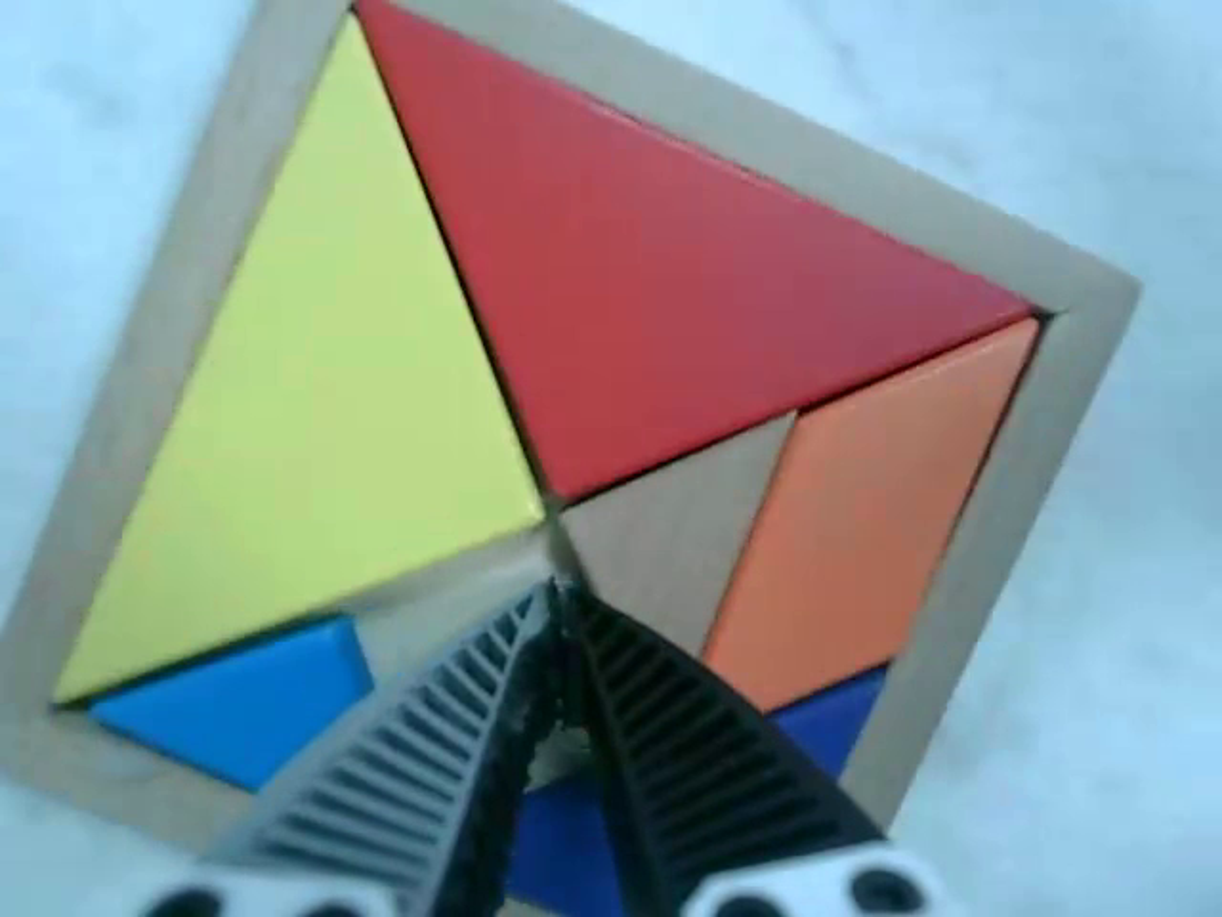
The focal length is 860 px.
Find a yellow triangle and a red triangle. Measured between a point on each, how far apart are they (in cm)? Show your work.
Yellow triangle: at (323, 400), depth ≈ 12.2 cm
Red triangle: at (671, 268), depth ≈ 12.1 cm
Difference across the image ≈ 5.3 cm
Depth difference = 12.2 - 12.1 = 0.1 cm
Straight-line distance = √(difference across the image² + depth difference²) = √(5.3² + 0.1²) = 5.3 cm
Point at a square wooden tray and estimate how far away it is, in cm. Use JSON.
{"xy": [201, 249], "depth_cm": 12.0}
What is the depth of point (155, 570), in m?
0.12
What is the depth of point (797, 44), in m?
0.12
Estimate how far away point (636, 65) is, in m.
0.12
